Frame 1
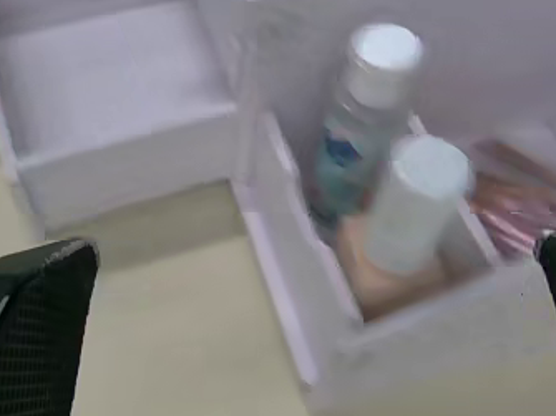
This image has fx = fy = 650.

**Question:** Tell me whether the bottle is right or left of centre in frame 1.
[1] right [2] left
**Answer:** 1

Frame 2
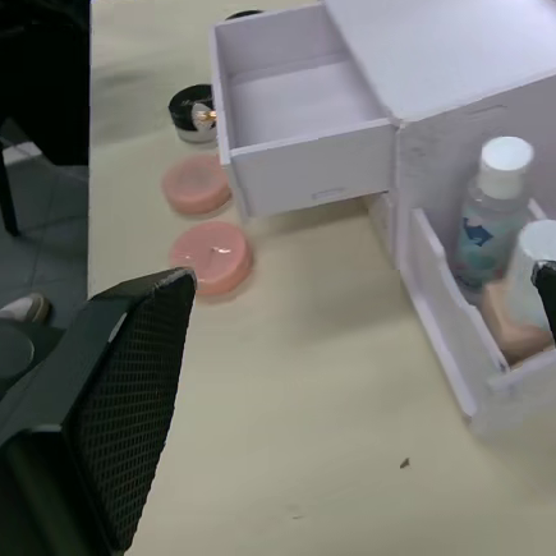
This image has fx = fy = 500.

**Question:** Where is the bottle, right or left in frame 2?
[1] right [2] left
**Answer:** 1

